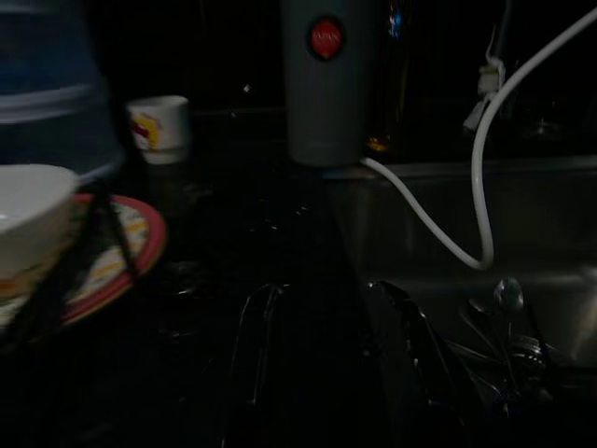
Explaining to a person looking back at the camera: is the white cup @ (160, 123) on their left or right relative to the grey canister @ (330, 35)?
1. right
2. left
1.
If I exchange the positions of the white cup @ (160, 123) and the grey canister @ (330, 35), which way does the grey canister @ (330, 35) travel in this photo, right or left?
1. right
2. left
2.
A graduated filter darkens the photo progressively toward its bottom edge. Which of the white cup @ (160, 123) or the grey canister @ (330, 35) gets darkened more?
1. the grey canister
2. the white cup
2.
